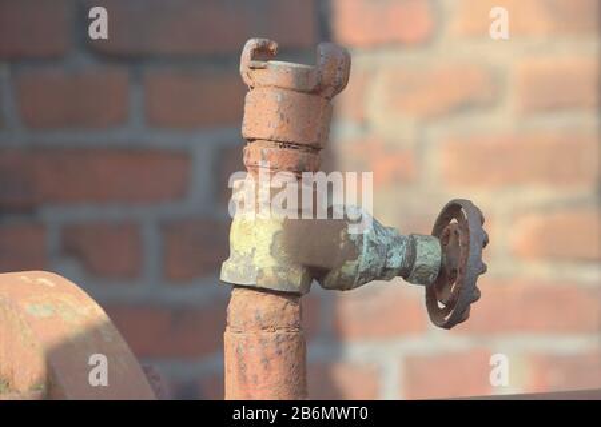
Q: How far is the vertical pipe at (x=265, y=346) to pixel (x=453, y=288) (centimeters)?
A: 11.2
Q: camera to the rusty iron pipe at (x=317, y=242) distance pls
Give it in centimeters.
A: 81.0
Q: What's the camera's distance to the valve handwheel (centimeters)?
A: 81.7
Q: Find the distance between the vertical pipe at (x=265, y=346) and the camera. Give it in centimeters.
A: 79.3
Q: What distance separates pixel (x=453, y=288) from the camera (centimeters)?
A: 81.4
Q: What's the z-distance of pixel (x=395, y=264) from the camera (centimeters)?
A: 82.4
Q: Which is farther from the spot the photo was taken from, pixel (x=442, y=302) or pixel (x=18, y=98)?
A: pixel (x=18, y=98)
Q: So how far is the rusty iron pipe at (x=317, y=242) from the valve handwheel at (x=457, y=263) (centimeters)?
A: 8.1
